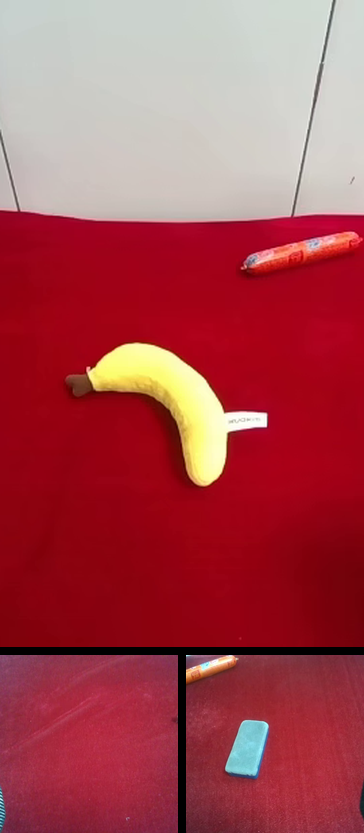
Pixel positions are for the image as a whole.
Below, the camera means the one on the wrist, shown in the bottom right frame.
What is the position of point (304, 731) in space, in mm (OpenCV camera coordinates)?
(58, -25, 445)

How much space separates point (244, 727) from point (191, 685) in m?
0.210

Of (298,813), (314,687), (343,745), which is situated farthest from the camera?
(314,687)

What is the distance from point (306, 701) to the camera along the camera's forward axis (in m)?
0.489

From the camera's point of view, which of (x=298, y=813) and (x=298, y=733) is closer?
(x=298, y=813)

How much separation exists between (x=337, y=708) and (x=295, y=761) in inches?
6.05

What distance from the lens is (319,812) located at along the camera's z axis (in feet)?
1.156

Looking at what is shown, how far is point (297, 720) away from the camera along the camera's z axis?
1.517 feet

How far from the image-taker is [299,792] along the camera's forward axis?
0.373 metres

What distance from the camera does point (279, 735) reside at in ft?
1.454

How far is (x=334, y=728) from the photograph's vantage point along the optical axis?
1.453 ft

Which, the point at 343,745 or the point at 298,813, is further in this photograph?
the point at 343,745

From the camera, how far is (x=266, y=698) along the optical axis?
50.4 cm

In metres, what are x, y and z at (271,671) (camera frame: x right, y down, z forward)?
(-0.007, -0.174, 0.554)

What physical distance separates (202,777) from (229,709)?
0.163m

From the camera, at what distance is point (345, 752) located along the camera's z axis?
1.344 feet

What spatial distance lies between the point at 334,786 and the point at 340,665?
31.6cm
